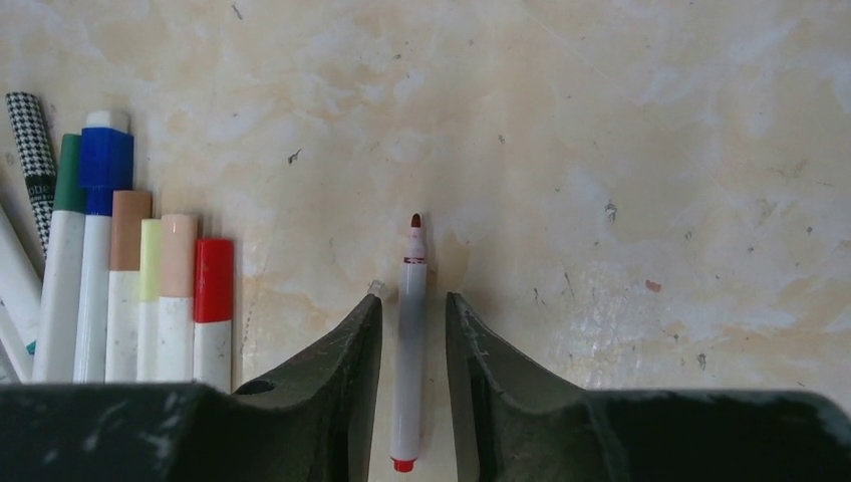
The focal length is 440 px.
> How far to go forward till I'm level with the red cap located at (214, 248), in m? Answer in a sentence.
The red cap located at (214, 248) lies ahead of the gripper tips, along the gripper axis, by 0.020m.
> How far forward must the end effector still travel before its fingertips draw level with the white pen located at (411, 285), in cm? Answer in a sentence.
Ignoring sideways offset, the white pen located at (411, 285) is ahead of the fingertips along the tool axis by 0.6cm.
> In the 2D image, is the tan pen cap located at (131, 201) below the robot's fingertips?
No.
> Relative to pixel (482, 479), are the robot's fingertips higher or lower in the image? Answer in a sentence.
The robot's fingertips are higher in the image.
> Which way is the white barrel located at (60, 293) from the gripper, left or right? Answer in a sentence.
To grasp the white barrel located at (60, 293), the jaws have to slide left.
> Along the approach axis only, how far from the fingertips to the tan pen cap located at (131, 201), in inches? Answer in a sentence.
In the gripper's forward direction, the gap from the tips to the tan pen cap located at (131, 201) measures 1.5in.
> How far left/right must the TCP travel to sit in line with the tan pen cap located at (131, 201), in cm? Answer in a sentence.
Measured sideways from the fingers, the position of the tan pen cap located at (131, 201) is 10.8cm left.
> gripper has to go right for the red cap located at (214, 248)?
No.
